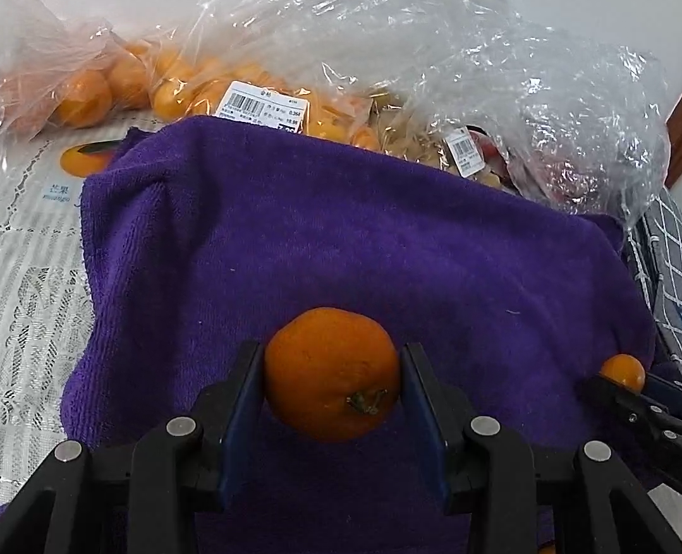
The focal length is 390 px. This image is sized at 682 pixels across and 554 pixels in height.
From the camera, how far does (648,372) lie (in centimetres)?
20.2

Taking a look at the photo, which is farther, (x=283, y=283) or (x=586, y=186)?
(x=586, y=186)

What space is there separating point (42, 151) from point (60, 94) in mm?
37

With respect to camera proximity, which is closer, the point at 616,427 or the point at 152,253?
the point at 152,253

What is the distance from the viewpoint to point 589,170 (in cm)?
29.8

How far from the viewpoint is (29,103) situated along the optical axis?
14.8cm

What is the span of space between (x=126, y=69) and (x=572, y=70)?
359 mm

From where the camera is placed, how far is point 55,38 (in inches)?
5.98

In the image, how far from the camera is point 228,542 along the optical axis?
99 mm

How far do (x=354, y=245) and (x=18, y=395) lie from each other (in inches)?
7.02

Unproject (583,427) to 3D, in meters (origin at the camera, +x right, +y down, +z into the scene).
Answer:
(0.136, 0.087, 0.176)

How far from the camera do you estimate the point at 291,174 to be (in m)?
0.206

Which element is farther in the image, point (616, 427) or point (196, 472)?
point (616, 427)

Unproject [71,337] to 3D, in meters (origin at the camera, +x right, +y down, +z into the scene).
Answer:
(-0.107, 0.026, 0.127)

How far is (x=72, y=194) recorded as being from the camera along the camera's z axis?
0.168m

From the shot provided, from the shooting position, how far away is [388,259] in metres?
0.213

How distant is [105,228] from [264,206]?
0.089m

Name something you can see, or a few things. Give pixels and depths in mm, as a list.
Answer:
- purple towel [338, 245]: 206 mm
- mandarin orange [331, 373]: 104 mm
- kumquat [624, 371]: 177 mm
